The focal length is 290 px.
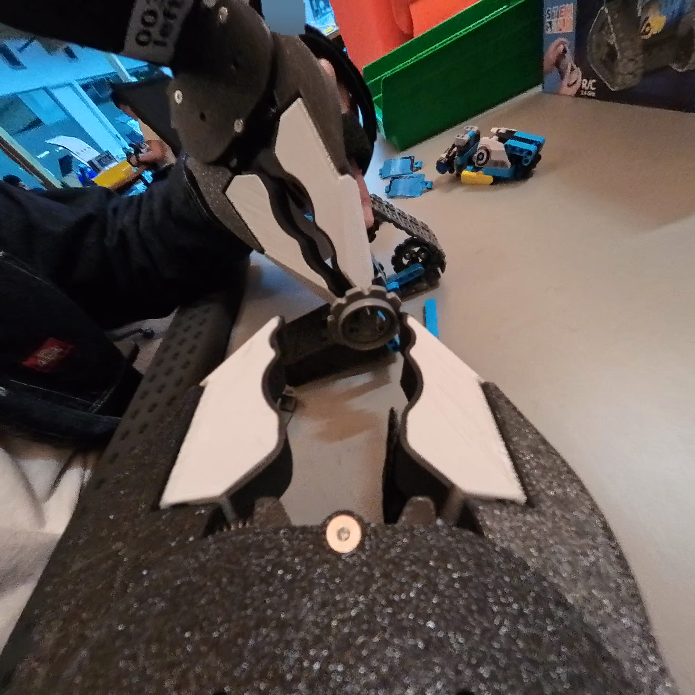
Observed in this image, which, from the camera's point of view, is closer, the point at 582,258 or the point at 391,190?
the point at 582,258

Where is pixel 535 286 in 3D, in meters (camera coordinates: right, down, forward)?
(0.143, -0.046, 0.222)

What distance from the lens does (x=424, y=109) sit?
1.478ft

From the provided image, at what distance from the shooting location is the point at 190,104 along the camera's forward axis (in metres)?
0.153

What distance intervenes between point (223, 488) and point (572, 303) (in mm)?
236

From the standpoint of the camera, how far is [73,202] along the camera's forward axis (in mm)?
337

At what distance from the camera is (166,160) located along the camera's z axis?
2.856m

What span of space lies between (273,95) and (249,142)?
0.025 m

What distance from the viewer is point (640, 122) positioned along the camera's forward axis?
0.296 metres

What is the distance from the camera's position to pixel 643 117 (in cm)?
29.8

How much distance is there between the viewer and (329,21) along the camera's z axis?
8.837 feet

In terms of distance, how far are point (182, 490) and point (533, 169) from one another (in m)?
0.393

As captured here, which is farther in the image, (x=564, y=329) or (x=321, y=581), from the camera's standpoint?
(x=564, y=329)

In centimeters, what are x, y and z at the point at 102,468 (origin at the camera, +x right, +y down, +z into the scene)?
(-20.8, 10.3, 24.7)

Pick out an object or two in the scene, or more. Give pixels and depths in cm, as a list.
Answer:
- wheel (365, 319): 14.5 cm
- small model (492, 158): 30.7 cm
- green bin (451, 75): 42.3 cm
- tracked assembly (413, 256): 25.0 cm

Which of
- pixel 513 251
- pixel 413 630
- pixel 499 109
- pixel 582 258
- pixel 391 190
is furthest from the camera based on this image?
pixel 499 109

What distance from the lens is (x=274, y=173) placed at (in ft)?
0.541

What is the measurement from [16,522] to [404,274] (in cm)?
43.4
